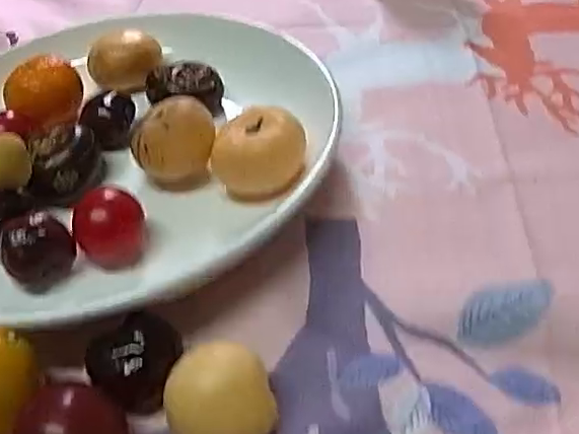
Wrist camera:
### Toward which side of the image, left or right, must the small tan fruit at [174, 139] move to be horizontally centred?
right

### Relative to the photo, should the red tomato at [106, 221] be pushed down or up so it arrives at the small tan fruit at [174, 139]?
up

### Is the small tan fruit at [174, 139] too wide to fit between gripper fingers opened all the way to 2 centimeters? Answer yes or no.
Yes

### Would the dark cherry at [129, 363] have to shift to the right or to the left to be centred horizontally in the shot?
right

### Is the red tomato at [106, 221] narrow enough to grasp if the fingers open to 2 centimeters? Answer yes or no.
No

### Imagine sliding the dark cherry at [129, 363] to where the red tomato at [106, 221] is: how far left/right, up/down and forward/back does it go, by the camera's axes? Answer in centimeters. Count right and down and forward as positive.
-1.5, -5.4, +3.9

